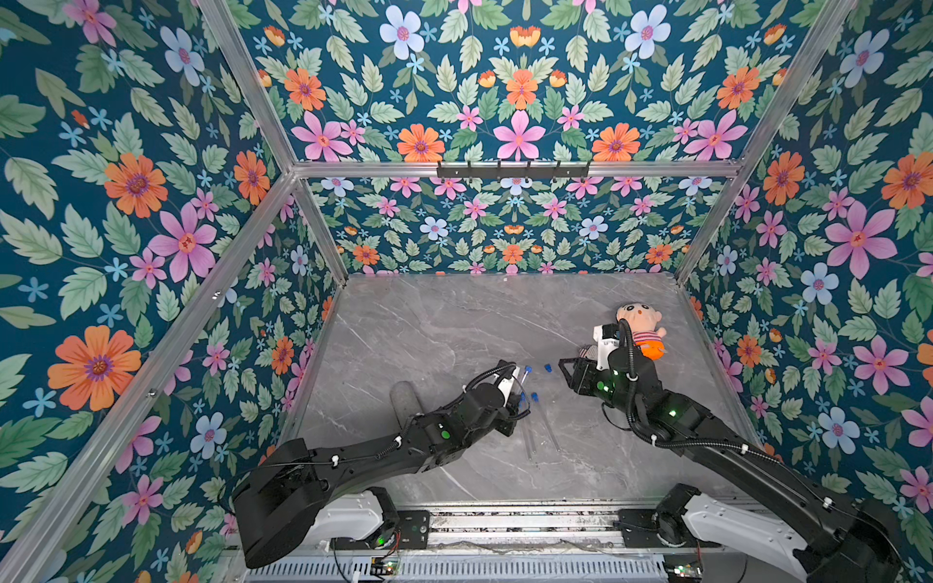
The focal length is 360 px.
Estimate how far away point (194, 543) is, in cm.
66.9
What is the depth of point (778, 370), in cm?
87.6
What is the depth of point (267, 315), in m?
0.897
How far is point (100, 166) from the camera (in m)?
0.516
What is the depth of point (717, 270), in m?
1.083
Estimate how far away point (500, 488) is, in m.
0.812
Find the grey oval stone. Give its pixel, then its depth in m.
(405, 401), 0.910 m
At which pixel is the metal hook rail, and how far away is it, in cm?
(470, 172), 94.2 cm
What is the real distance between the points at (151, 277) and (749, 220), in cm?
131.7
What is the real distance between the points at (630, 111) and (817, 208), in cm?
45.3
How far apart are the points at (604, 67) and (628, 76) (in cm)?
6.0
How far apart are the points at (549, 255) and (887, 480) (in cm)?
90.4
